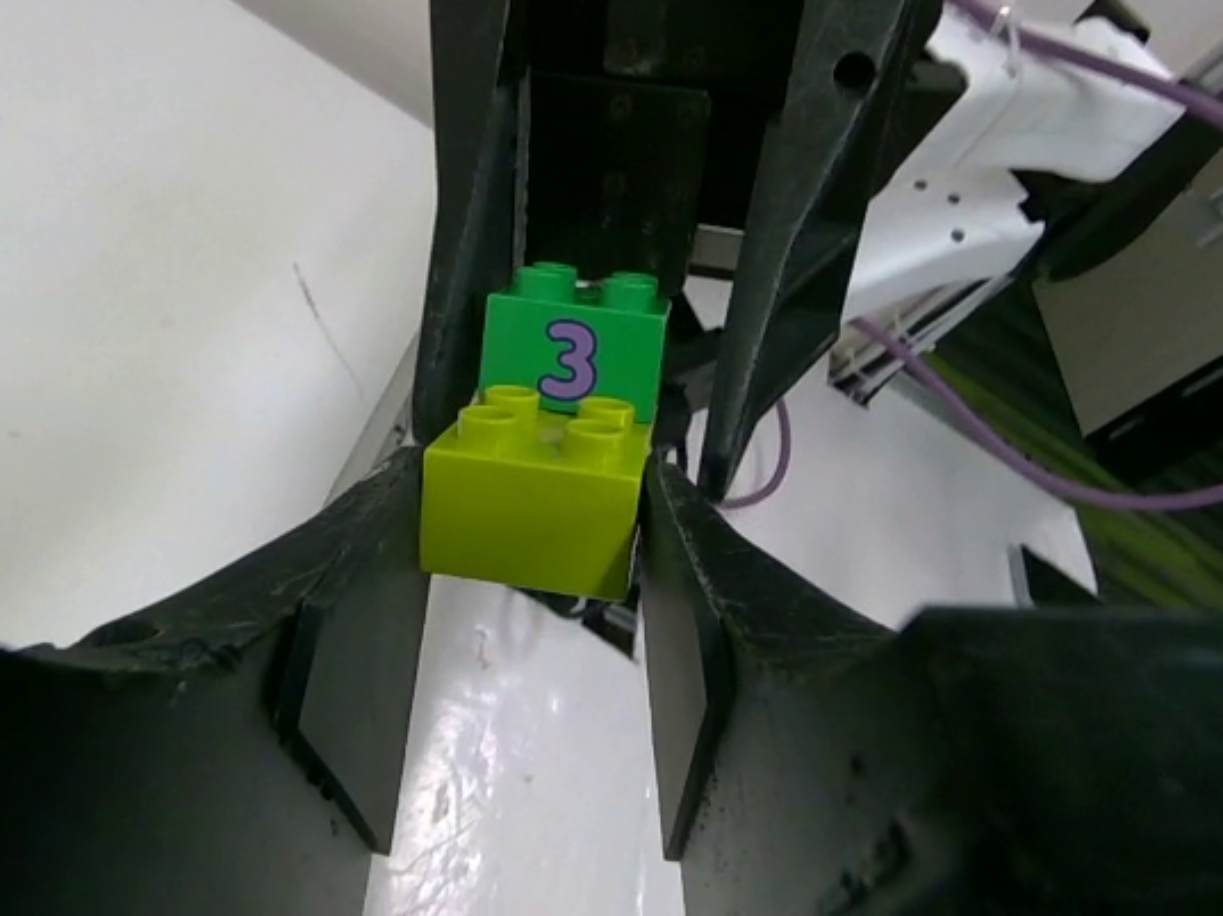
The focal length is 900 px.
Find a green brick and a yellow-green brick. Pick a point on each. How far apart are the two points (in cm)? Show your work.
Green brick: at (561, 340), depth ≈ 15.7 cm
Yellow-green brick: at (531, 493), depth ≈ 12.9 cm
Difference in the image plane ≈ 2.3 cm
Depth difference = 15.7 - 12.9 = 2.8 cm
Distance = sqrt(difference in the image plane^2 + depth difference^2) = sqrt(2.3^2 + 2.8^2) = 3.6 cm
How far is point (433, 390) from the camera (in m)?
0.155
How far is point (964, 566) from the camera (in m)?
0.730
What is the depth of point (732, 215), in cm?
20.8
